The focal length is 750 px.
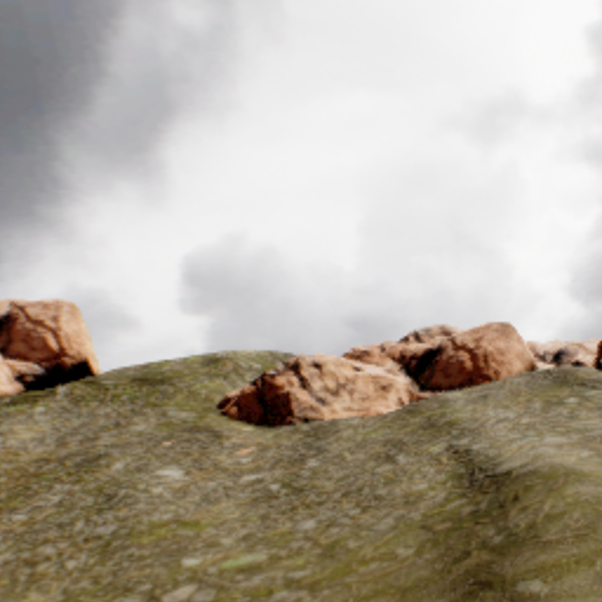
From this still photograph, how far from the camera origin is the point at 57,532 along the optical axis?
124 ft

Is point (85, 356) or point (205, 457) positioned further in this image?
point (85, 356)

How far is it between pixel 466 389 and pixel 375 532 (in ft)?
91.9

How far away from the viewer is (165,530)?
35.0m

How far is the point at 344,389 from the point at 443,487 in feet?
96.7

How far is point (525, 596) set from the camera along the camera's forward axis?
16288mm

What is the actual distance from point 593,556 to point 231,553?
1659cm

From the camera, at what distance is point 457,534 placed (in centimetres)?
2310

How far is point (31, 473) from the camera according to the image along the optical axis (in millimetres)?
50834

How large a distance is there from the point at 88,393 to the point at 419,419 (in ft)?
124

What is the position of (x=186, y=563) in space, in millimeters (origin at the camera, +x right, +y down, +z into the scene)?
(-4376, 10508, 30157)

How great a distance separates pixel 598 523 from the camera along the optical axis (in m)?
18.8

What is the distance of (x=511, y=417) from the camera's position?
127ft

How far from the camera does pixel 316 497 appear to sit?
35.4 metres

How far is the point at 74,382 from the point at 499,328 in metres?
41.4

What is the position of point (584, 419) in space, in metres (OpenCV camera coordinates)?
(13.96, 5.86, 34.90)

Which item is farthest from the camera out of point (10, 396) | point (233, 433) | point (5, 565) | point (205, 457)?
point (10, 396)

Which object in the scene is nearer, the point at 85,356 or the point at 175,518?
the point at 175,518

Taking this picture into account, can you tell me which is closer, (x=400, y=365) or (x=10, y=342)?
(x=400, y=365)

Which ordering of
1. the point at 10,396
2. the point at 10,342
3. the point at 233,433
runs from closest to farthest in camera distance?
1. the point at 233,433
2. the point at 10,396
3. the point at 10,342

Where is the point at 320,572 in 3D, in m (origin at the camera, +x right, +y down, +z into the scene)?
(0.67, 9.20, 24.70)

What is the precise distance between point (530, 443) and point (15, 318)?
2615 inches

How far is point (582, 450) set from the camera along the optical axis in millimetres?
27964
